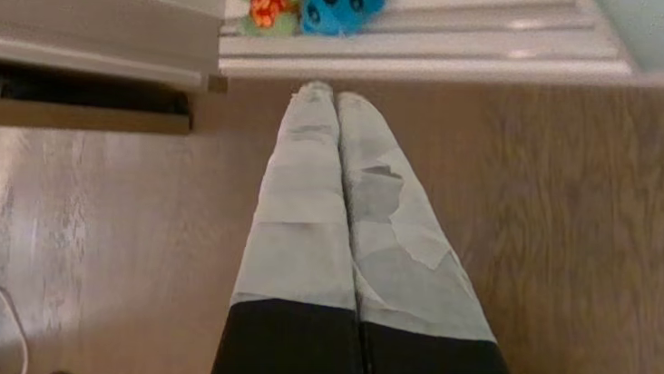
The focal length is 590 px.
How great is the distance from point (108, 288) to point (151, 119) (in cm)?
50.2

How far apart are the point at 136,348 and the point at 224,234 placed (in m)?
0.396

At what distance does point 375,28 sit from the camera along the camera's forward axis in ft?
3.076

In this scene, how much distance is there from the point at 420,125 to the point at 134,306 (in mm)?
808

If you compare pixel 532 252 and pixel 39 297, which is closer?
pixel 532 252

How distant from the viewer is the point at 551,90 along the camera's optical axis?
0.884 meters

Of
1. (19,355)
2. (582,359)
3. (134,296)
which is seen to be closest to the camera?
(582,359)

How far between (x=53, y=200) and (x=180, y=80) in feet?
2.152

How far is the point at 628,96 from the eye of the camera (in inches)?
32.96

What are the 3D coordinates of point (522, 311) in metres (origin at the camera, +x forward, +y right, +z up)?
(0.918, 0.283, -0.185)

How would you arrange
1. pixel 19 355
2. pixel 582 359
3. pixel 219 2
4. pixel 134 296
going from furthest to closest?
pixel 19 355
pixel 134 296
pixel 219 2
pixel 582 359

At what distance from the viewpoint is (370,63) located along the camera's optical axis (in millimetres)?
948

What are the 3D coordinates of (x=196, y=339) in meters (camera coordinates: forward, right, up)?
(1.250, -0.292, -0.325)

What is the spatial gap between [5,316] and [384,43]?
138.8cm

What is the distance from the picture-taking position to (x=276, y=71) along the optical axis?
1047mm

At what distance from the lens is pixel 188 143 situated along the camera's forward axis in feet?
4.093

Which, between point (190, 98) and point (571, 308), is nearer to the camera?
point (571, 308)

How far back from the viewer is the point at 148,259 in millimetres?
1321

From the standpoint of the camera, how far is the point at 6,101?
0.871 m

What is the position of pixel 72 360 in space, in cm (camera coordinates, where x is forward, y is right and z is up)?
(147.7, -67.1, -44.8)

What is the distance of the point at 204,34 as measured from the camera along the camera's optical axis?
3.506 feet

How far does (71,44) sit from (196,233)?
522 mm

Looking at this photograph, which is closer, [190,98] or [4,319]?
[190,98]
